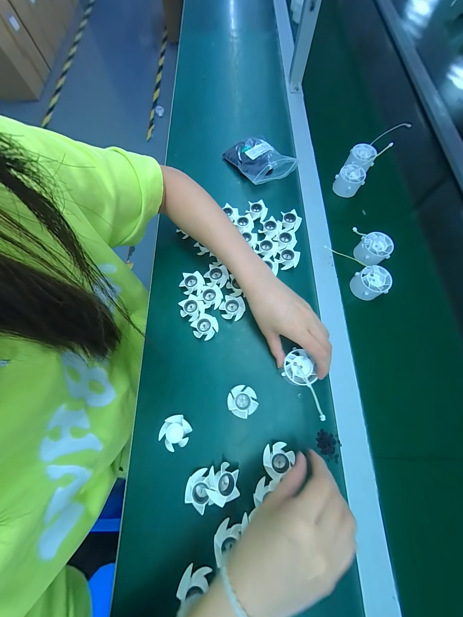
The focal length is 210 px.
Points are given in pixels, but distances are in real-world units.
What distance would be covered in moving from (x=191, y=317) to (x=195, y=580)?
32.7 centimetres

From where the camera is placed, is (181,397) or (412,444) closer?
(181,397)

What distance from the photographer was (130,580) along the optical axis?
0.841ft

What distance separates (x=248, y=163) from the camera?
0.428 meters

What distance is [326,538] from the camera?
0.181 metres

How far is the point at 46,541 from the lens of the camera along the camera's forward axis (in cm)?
19.3

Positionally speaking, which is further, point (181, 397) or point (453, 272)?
point (453, 272)

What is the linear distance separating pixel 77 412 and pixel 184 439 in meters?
0.144

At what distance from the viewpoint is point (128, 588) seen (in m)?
0.251

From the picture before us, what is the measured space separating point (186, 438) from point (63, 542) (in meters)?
0.143

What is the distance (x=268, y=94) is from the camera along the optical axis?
55.5 centimetres

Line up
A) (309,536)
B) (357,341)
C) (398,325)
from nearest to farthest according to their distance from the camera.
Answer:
(309,536)
(398,325)
(357,341)

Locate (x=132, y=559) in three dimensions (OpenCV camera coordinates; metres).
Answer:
(-0.125, 0.317, 0.268)

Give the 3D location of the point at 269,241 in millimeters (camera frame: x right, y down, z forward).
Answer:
(68, -123, 389)

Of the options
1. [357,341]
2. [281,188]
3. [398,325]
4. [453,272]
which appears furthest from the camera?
[357,341]

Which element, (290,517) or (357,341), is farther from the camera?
(357,341)

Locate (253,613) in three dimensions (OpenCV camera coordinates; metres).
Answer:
(0.018, 0.244, 0.170)

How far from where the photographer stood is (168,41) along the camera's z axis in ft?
5.325

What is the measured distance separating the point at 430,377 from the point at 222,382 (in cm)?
57.5

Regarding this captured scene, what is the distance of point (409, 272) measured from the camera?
560 millimetres

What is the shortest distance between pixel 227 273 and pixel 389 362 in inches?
22.22

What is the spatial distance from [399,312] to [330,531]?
587 millimetres

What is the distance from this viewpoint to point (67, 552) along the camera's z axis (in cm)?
20.4
